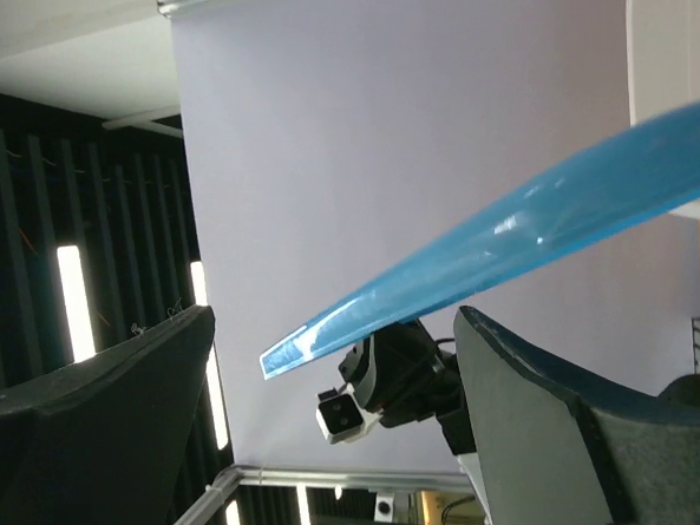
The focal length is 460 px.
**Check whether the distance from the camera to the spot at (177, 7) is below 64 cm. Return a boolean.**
False

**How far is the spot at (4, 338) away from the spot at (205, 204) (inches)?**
49.9 in

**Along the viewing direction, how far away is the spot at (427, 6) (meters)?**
0.824 m

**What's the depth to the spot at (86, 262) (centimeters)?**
201.8 cm

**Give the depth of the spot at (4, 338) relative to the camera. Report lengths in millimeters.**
1694 mm

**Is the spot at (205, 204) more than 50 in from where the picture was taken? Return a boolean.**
False

